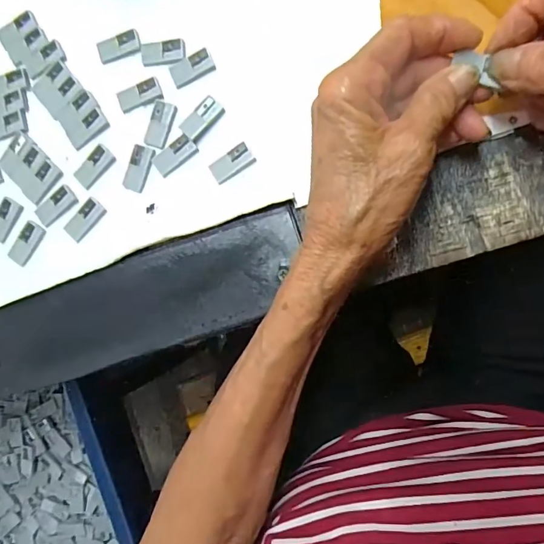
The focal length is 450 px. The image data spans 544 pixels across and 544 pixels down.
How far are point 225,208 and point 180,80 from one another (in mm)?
86

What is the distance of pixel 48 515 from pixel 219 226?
0.386 meters

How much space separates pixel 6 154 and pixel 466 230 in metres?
0.288

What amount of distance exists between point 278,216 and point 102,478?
0.303 m

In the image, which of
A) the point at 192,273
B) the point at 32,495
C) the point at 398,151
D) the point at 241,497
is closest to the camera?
the point at 398,151

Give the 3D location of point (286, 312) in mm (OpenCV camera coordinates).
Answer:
(7, 19, 208)

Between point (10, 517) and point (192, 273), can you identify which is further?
point (10, 517)

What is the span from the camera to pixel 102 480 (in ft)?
1.313

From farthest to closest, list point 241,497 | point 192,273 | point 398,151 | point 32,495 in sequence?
point 32,495 → point 192,273 → point 241,497 → point 398,151

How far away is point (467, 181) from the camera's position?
0.251 m

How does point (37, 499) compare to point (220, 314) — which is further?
point (37, 499)

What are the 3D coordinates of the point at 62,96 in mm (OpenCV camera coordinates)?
(-134, -112, 285)

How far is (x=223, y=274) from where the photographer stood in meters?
0.259

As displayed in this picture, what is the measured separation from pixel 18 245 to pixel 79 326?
67mm

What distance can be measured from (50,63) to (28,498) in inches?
16.36

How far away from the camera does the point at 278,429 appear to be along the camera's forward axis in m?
0.237

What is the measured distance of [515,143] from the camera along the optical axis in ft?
0.817

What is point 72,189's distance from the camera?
11.16 inches

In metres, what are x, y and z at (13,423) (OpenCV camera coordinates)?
(-0.266, 0.155, 0.460)

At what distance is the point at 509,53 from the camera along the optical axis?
0.198 metres

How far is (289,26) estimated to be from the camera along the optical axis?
26.8cm

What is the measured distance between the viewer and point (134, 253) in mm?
264
